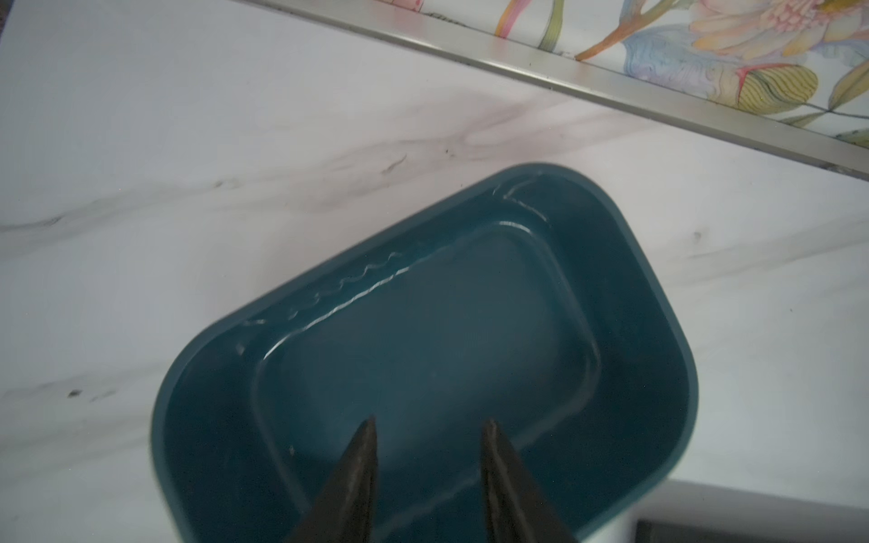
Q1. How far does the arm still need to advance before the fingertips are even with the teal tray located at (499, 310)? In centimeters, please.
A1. Around 11.8 cm.

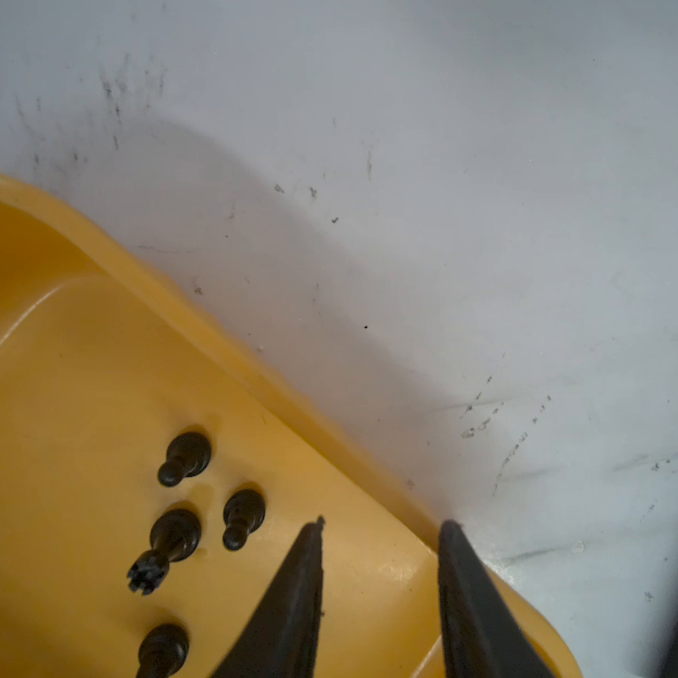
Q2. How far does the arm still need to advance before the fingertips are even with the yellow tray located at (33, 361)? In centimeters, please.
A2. Around 5.8 cm.

